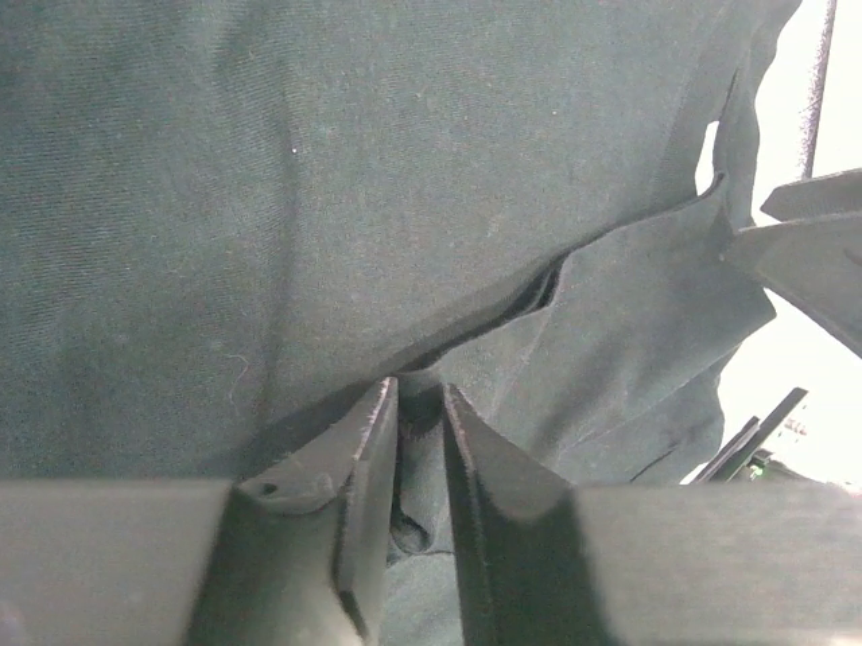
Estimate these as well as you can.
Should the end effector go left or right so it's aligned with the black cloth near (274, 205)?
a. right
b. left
b
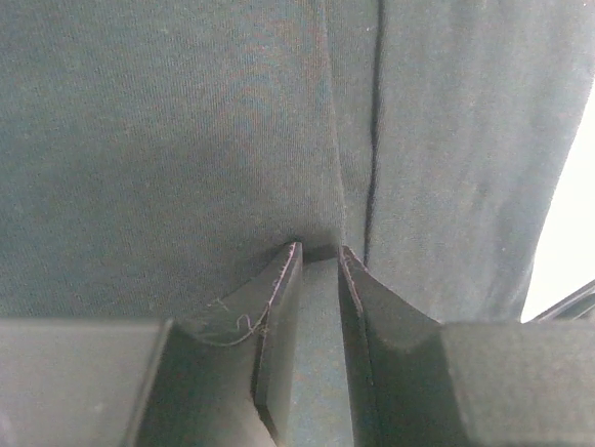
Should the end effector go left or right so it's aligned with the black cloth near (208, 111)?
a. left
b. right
a
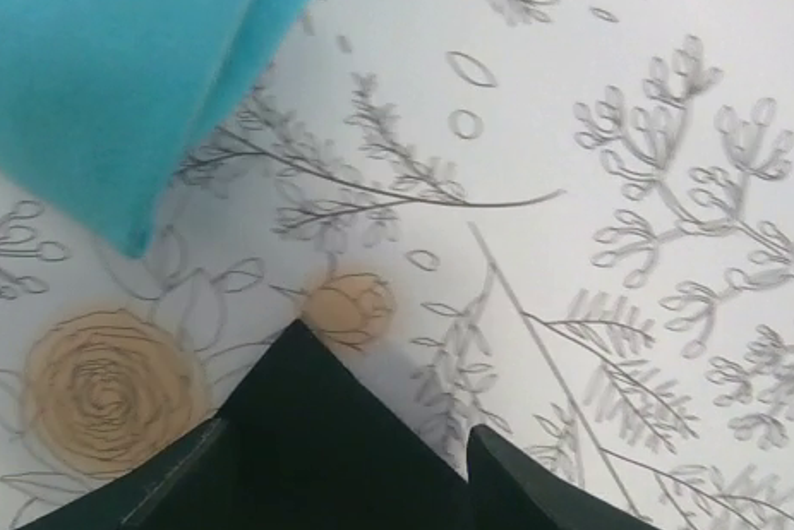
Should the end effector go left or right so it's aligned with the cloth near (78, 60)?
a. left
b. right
a
